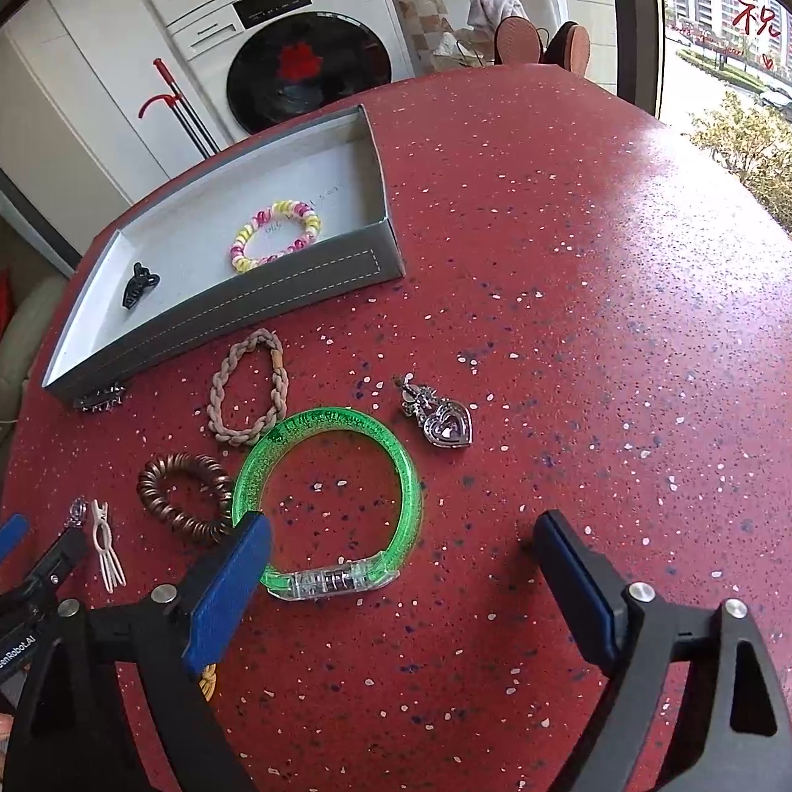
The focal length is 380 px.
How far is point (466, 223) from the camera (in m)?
0.188
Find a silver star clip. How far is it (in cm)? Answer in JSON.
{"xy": [99, 399], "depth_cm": 20.3}
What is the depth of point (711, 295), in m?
0.135
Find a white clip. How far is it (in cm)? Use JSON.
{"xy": [106, 541], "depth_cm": 15.6}
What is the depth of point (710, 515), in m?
0.102
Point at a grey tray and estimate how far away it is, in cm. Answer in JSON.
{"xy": [216, 322], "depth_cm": 18.3}
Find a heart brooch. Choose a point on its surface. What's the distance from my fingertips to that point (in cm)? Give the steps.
Where the fingertips would meet: pixel (404, 519), depth ≈ 12.9 cm
Heart brooch: pixel (442, 415), depth ≈ 14.1 cm
Forward = object depth - fingertip depth = 14.1 - 12.9 = 1.2 cm
Right of the fingertips ≈ 1.4 cm
Down from the fingertips ≈ -3.7 cm
Distance = sqrt(forward^2 + right^2 + down^2) = sqrt(1.2^2 + 1.4^2 + (-3.7)^2) = 4.1 cm
